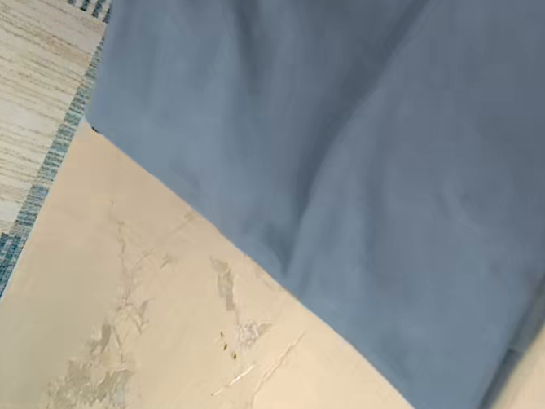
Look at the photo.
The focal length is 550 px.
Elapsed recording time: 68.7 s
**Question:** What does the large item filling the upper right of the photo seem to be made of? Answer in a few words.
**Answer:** Soft woven or knitted fabric

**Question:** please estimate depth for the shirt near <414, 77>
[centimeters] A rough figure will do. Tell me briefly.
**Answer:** 23 cm from the camera.

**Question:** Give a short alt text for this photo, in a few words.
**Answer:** Blue-grey cloth on a beige marbled surface

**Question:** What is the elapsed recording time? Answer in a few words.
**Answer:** 68.7 s

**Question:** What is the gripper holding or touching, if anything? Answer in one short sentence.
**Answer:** No gripper can be clearly seen in the photo, so nothing is visibly being held.

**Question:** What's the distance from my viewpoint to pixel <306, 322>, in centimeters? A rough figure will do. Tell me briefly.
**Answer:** About 29 cm from the camera.

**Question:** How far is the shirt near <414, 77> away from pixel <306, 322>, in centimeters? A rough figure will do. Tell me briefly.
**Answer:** 13 cm or so.

